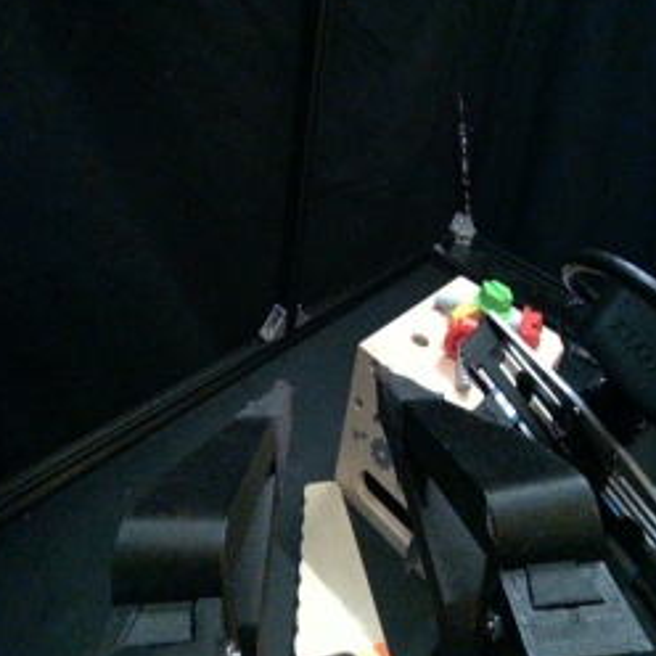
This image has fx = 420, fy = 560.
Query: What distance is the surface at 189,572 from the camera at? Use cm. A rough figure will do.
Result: It's about 7 centimetres away.
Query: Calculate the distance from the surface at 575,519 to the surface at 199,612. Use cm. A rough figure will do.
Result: Around 7 centimetres.
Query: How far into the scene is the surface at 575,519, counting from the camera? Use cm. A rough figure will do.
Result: Its depth is about 7 centimetres.
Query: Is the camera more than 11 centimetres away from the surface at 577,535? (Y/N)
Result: N
